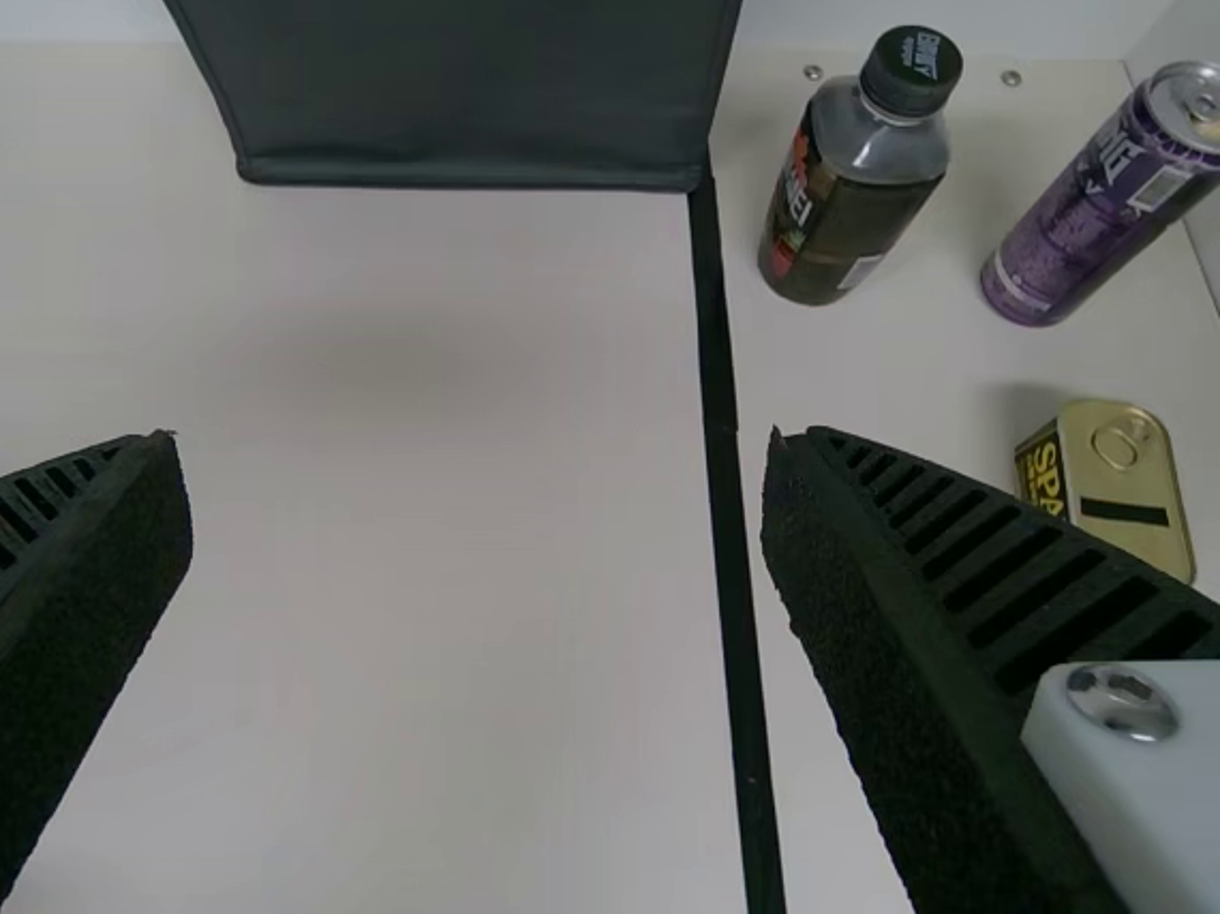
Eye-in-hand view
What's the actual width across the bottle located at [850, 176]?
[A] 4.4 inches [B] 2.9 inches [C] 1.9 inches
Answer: [B]
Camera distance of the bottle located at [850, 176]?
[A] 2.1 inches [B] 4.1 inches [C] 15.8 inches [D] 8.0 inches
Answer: [C]
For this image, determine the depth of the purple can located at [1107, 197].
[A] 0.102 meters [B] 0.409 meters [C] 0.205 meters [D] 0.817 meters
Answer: [B]
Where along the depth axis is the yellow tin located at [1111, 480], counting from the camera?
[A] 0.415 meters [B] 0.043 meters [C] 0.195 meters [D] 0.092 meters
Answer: [A]
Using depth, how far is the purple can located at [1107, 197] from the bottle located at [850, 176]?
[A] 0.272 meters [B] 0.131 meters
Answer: [B]
